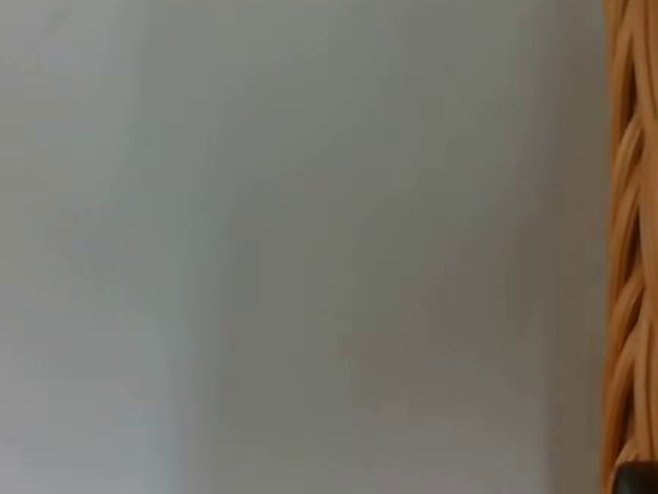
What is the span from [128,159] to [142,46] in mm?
26

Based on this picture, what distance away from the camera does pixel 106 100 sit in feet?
0.663

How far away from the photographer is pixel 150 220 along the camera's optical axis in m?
0.203

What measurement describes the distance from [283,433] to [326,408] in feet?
0.038

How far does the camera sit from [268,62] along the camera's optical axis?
212 millimetres

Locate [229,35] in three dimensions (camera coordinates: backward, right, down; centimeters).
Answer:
(-21.0, -2.3, -4.8)

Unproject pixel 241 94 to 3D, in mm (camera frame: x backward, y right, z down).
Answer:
(-210, -20, -35)

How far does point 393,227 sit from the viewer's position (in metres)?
0.220

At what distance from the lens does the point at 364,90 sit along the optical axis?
0.219 m

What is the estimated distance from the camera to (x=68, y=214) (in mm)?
198

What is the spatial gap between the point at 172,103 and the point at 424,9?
0.067m

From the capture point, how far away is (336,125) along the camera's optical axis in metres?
0.216

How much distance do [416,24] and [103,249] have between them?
3.68 inches

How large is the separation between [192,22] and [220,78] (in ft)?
0.045

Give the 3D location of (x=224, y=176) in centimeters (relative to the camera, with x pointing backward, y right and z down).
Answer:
(-20.9, -2.4, -1.6)

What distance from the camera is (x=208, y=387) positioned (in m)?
0.204

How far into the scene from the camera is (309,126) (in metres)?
0.214
